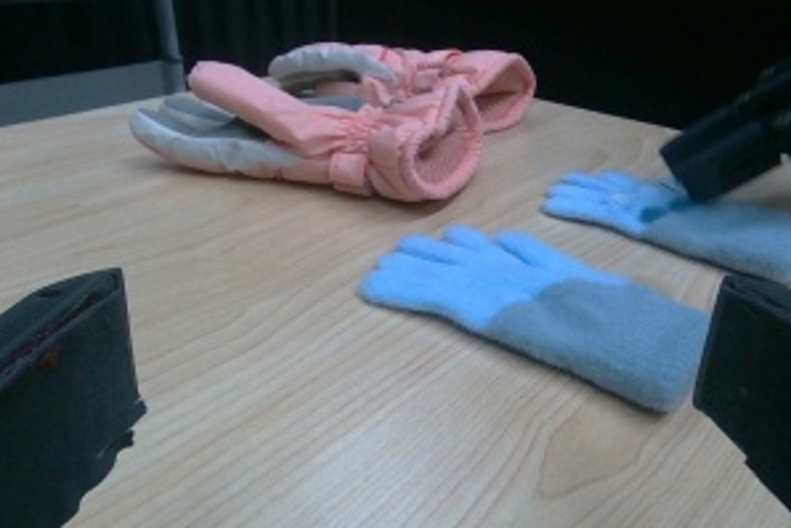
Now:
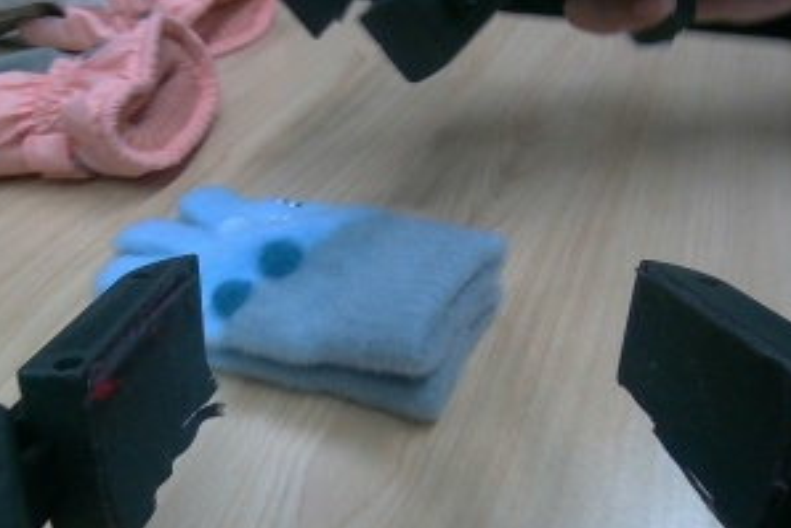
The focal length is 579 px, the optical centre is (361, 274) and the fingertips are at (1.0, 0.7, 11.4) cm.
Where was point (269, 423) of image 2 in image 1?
[522, 391]
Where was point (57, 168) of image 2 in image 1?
[350, 181]
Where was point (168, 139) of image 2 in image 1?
[441, 178]
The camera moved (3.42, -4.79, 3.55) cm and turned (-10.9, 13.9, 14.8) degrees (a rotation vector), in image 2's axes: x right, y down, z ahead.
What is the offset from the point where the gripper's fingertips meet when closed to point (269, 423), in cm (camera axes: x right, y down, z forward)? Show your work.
Match in image 1: (522, 391)
Lens distortion: small
Without the rotation = (522, 391) rotated by (10.9, -13.9, -14.8) degrees = (387, 253)
Parallax in y = 253 − 423 = -170 px
Pixels from centre = 253 − 274 = -21 px
Depth = (focal length × move down − pixels from centre × move ahead) / parallax = (579 × (-4.79) − (-21) × 3.55) / (-170) = (-2773.41 − (-74.55)) / (-170) = -2698.86 / (-170) = 15.9 cm
Right of the camera = (x − centre x) × depth / focal length = (269 − 361) × 15.9 / 579 = -2.5 cm
Down from the camera = (y − centre y) × depth / focal length = (423 − 274) × 15.9 / 579 = 4.1 cm
Offset = (right, down, depth) − fingertips = (-2.5, 4.1, 15.9) − (1.0, 0.7, 11.4) = (-3.5, 3.4, 4.5) cm
If I closed now, would that point be between the fingertips? no
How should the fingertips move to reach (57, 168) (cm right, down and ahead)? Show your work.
Match in image 1: (350, 181)
Lens distortion: small
Without the rotation = (350, 181) rotated by (10.9, -13.9, -14.8) degrees = (162, 83)
Parallax in x = 162 − 57 = 105 px
Pixels from centre = 162 − 361 = -199 px
Depth = (focal length × move right − pixels from centre × move ahead) / parallax = (579 × 3.42 − (-199) × 3.55) / 105 = (1980.18 − (-706.45)) / 105 = 2686.63 / 105 = 25.6 cm
Right of the camera ≈ -13.6 cm
Down from the camera ≈ -4.7 cm
Offset = (right, down, depth) − fingertips = (-13.6, -4.7, 25.6) − (1.0, 0.7, 11.4) = (-14.6, -5.4, 14.2) cm
If I closed now, would that point be between the fingertips? no
